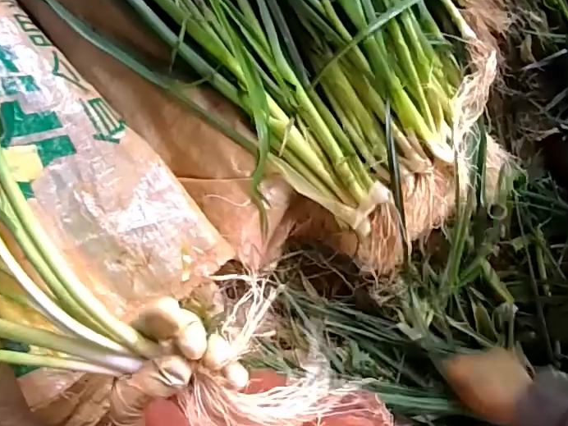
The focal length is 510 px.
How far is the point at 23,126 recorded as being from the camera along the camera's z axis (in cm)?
41.2

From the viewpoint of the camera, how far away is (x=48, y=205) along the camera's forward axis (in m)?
0.43

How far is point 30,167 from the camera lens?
0.41m

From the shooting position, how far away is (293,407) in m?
0.34

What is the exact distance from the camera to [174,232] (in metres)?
0.47

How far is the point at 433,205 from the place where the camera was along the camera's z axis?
556 millimetres

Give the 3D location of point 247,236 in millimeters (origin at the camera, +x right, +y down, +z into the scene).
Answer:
(-40, 25, 546)

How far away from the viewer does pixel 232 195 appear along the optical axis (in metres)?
0.53

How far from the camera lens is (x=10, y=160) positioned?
0.40m

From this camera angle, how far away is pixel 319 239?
615 millimetres
